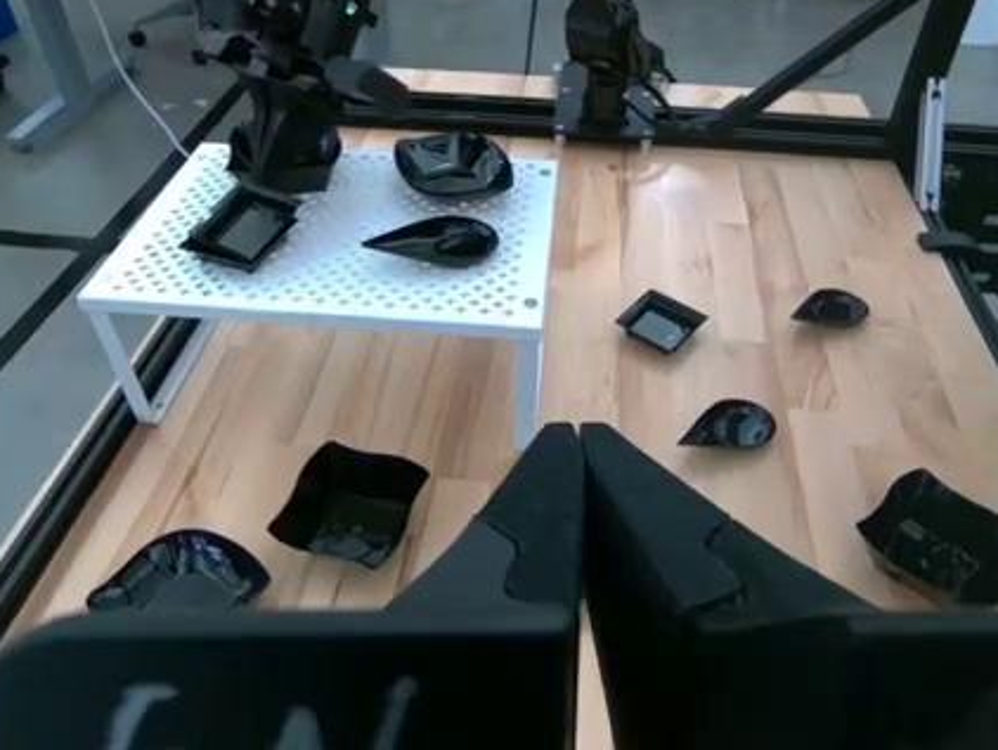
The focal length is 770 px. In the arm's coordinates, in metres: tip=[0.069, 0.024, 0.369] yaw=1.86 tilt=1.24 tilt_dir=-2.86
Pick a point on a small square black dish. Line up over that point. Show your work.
Small square black dish: at (341, 521)
Spot straight below the gripper: below the picture
Gap right in the picture: about -0.124 m
Gap up in the picture: about 0.252 m
Picture right, in the arm's axes = (cos(yaw), sin(yaw)) = (cos(1.86), sin(1.86)) = (-0.285, 0.958)
Picture up, in the arm's axes = (-sin(yaw), cos(yaw)) = (-0.958, -0.285)
Move = gap right * picture right + gap up * picture up = -0.124 * (-0.285, 0.958) + 0.252 * (-0.958, -0.285) = (-0.206, -0.191) m
Goal = tip + move = (0.069, 0.024) + (-0.206, -0.191) = (-0.137, -0.167) m
Length of the move = sqrt((-0.206)^2 + (-0.191)^2) = 0.281 m
Lined up already (within 0.02 m)? 0.281 >= 0.02, so no
